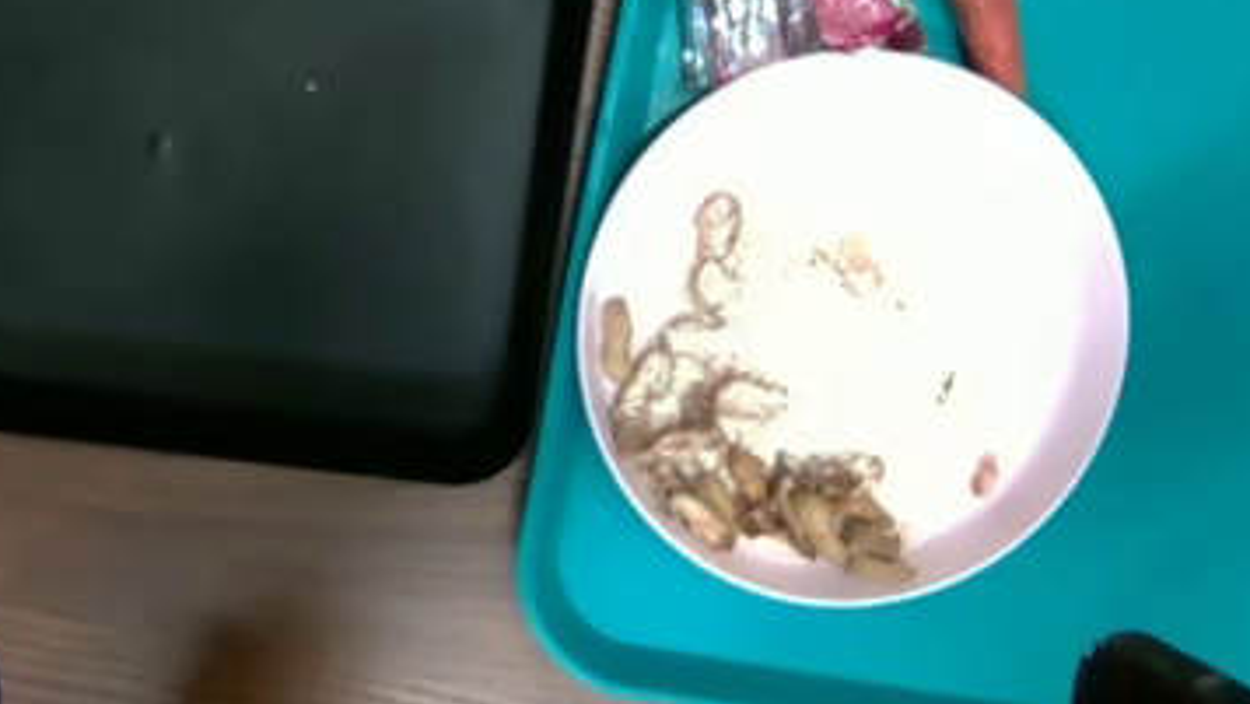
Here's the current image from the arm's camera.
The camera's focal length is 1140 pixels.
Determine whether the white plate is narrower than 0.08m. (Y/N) N
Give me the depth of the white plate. 0.383m
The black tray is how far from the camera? 0.377m
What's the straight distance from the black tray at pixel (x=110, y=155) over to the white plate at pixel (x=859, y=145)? 0.251m
